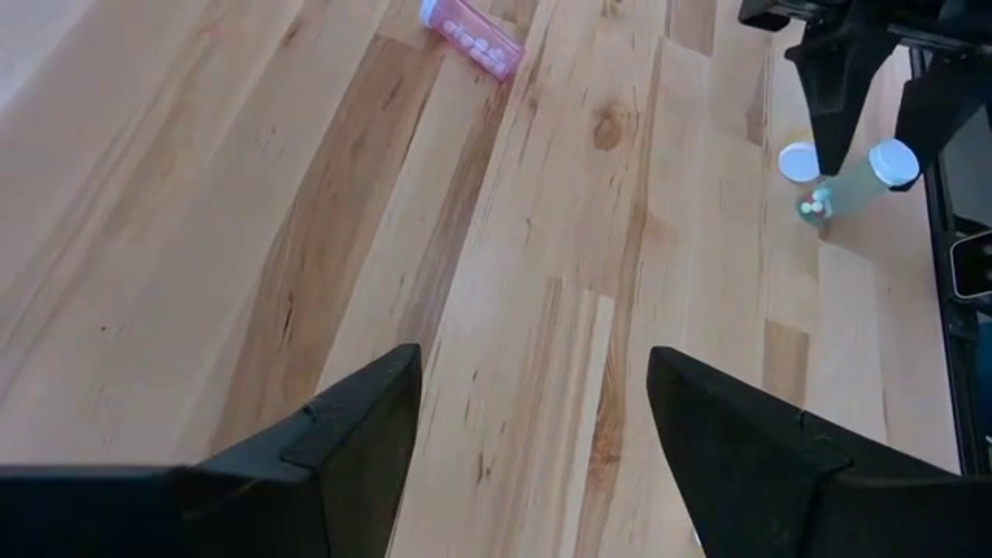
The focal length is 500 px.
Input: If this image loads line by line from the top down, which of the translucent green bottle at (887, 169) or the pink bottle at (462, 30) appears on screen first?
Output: the pink bottle
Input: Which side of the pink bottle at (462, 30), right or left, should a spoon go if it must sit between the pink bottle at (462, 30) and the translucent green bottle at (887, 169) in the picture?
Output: right
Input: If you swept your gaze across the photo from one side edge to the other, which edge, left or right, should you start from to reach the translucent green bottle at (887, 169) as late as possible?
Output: left
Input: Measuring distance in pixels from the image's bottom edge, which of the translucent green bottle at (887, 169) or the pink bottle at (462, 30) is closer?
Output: the translucent green bottle
